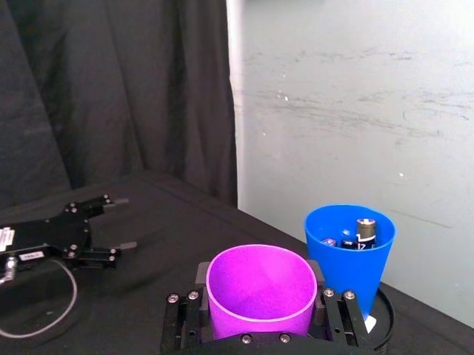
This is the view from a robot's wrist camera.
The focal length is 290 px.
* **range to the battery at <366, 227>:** 21.9 cm
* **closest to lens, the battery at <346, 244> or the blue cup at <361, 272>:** the blue cup
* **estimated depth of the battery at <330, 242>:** 23.8 cm
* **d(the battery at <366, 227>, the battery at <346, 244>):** 2.6 cm
